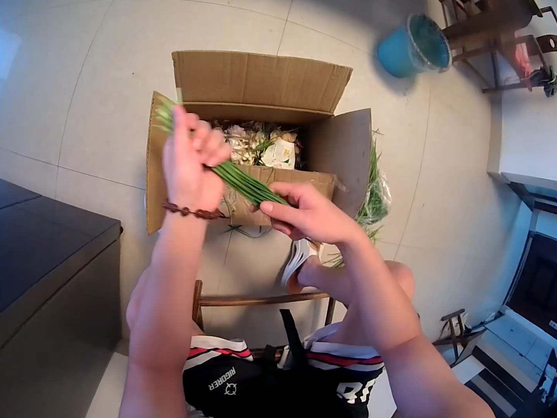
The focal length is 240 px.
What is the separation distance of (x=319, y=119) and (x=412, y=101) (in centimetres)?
66.3

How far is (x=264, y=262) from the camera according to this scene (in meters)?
0.925

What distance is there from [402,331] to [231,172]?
0.352m

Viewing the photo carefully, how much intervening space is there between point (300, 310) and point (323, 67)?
40.30 inches

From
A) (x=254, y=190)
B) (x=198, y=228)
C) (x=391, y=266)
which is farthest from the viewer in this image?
(x=391, y=266)

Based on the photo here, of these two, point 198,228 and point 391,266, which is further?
point 391,266

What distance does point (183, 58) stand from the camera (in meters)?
0.359

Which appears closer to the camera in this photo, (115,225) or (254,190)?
(254,190)

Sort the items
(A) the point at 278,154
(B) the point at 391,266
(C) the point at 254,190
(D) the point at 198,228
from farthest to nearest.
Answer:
(A) the point at 278,154 > (B) the point at 391,266 > (C) the point at 254,190 > (D) the point at 198,228

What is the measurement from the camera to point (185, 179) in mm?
256

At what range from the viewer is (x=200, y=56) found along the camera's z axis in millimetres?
361

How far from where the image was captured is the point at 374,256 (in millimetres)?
323

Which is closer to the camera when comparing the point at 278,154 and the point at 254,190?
the point at 254,190

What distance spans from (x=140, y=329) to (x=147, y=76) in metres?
0.835

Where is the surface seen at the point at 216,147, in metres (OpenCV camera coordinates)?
(-0.075, -0.075, 0.278)

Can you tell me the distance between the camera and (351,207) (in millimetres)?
489

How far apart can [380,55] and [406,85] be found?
197mm

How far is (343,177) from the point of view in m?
0.518

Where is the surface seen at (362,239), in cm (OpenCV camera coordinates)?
(11.6, 4.3, 31.5)

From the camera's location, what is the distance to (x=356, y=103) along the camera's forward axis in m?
0.879

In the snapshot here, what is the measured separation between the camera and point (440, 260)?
3.842 ft

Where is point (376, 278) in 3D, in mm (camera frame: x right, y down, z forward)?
(149, 104, 328)

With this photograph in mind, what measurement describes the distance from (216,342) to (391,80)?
3.725 ft
